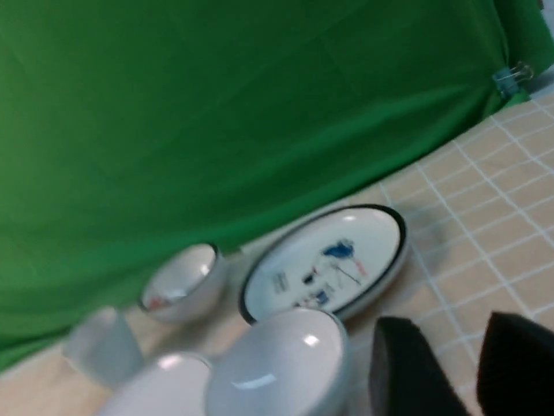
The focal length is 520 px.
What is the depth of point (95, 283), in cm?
77.2
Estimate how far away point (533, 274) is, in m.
0.401
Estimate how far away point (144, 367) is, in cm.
57.1
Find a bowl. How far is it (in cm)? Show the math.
Pixel: (171, 299)
Opposite edges: (151, 317), (224, 258)
Size in pixels = √((224 − 151)² + (317 − 258)²) = 94 px
Real size ≈ 10.3 cm
Distance = focal length × real size ÷ size in pixels = 520 × 10.3 ÷ 94 = 57.0 cm
